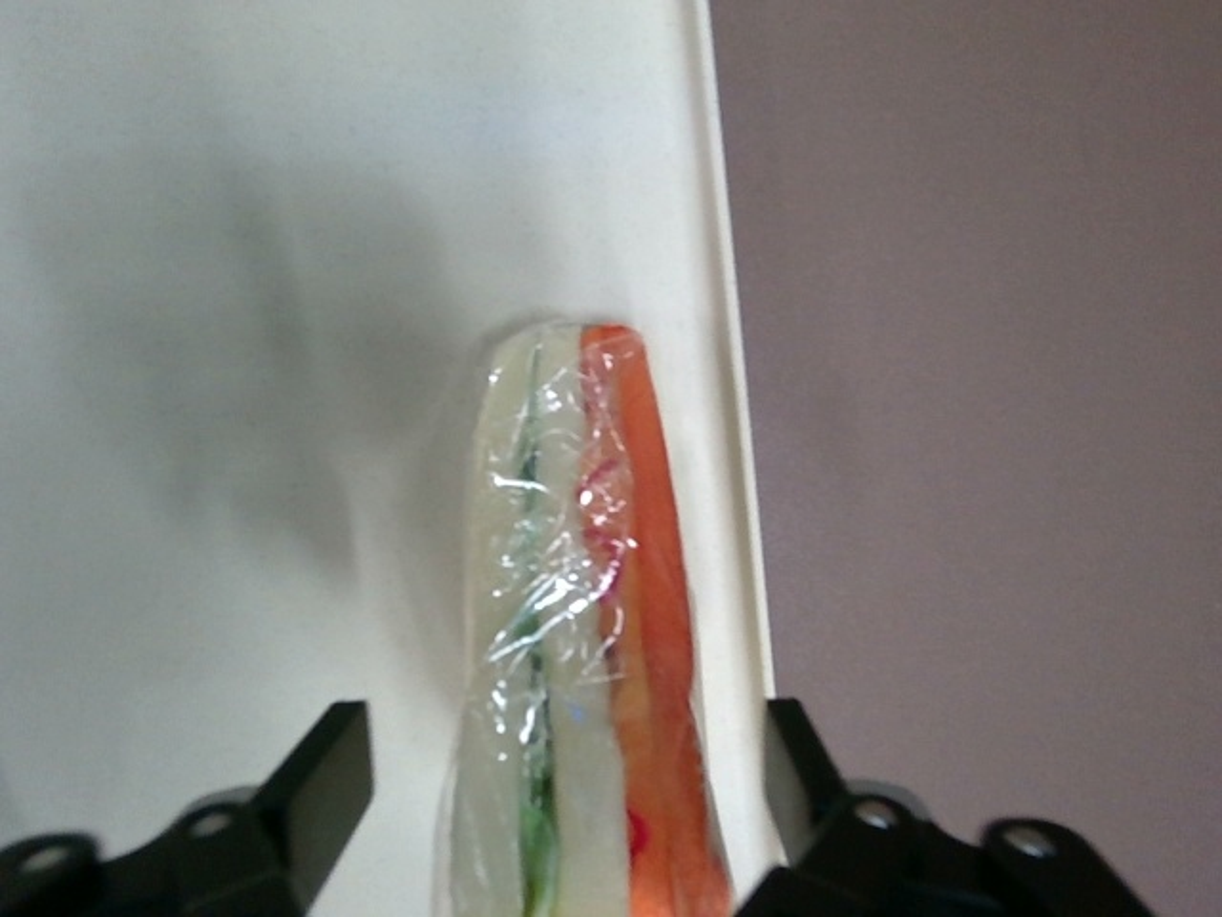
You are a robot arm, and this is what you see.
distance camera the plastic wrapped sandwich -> Its depth is about 15.1 centimetres.
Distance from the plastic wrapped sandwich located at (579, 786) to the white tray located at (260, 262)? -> Roughly 15.6 centimetres in a straight line.
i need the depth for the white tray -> Roughly 19.7 centimetres from the viewpoint.
